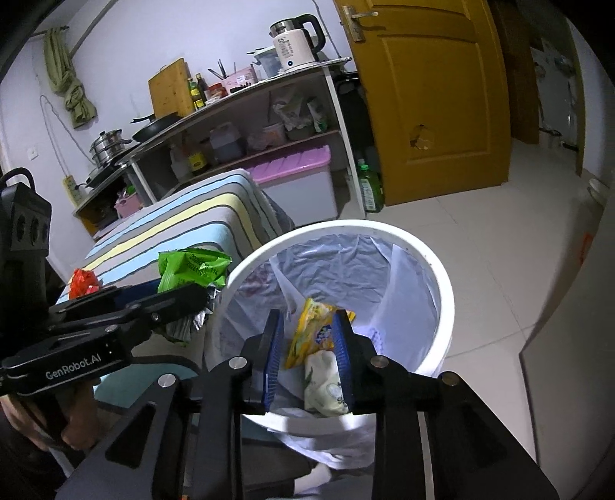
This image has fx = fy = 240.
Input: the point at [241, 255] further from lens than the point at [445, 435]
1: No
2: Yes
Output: 2
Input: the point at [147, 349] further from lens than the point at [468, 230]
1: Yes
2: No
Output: 2
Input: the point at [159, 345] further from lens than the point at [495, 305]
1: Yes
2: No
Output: 2
